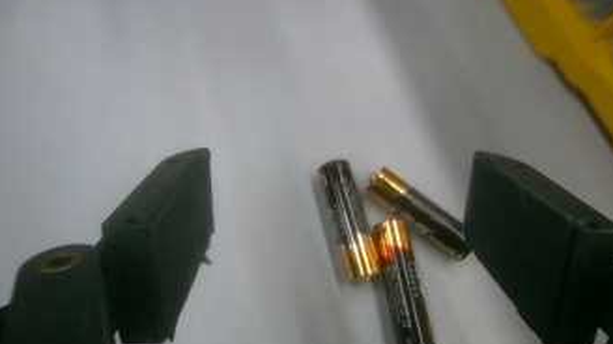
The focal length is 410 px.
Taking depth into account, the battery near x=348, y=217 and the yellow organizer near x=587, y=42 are 16.1 cm apart.
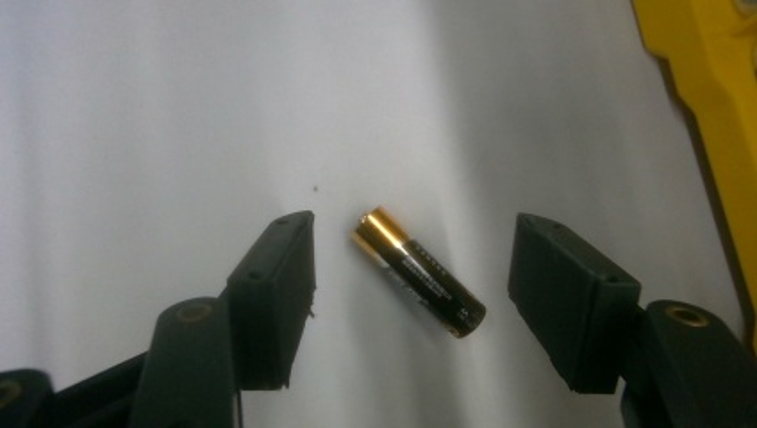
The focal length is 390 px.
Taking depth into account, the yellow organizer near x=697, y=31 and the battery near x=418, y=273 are 13.1 cm apart.
